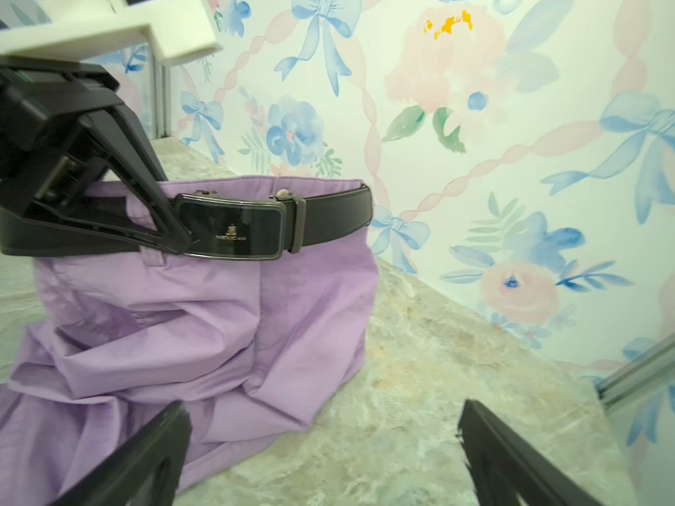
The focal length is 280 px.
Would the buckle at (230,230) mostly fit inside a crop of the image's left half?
yes
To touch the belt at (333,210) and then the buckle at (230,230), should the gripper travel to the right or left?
left
